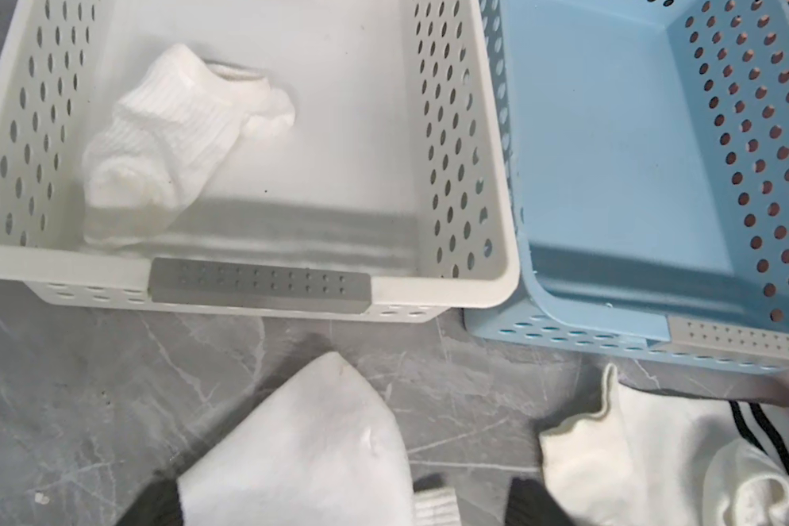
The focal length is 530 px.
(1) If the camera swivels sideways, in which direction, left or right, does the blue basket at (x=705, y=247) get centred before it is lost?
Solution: right
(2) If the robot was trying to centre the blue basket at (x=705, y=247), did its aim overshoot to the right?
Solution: no
